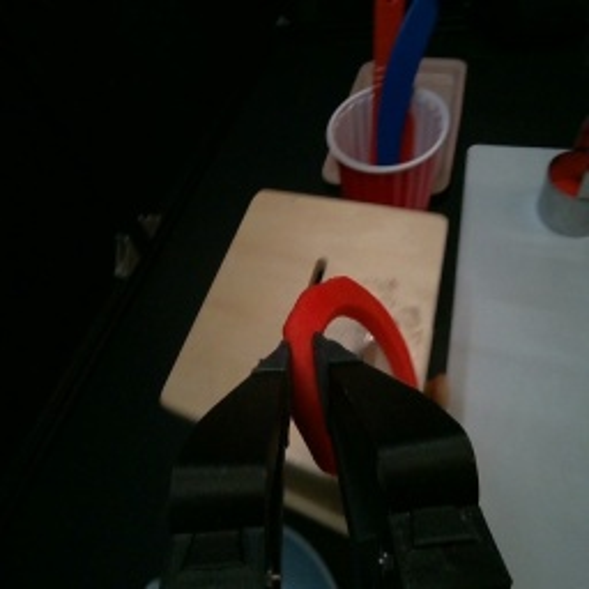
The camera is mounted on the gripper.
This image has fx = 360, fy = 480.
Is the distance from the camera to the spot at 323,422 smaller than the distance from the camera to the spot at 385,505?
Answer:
no
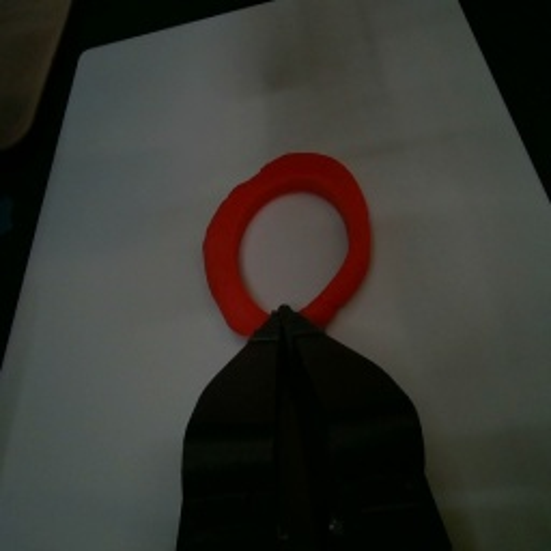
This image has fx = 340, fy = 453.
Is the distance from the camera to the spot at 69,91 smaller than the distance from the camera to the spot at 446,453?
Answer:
no
